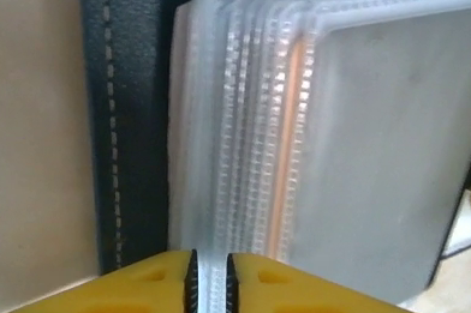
What vertical correction in the tool frame aligns the tool tip with the credit cards at (386, 134)? Give it in m.
=> up by 0.024
What is the remaining forward travel for the fingers to reach the credit cards at (386, 134)? Give it in m. Just the number.
=> 0.015
The credit cards at (386, 134), left or right of the fingertips, and how much? Give it in m.
=> right by 0.035
Sideways adjustment for the card holder at (115, 110)? Give it in m.
=> left by 0.017
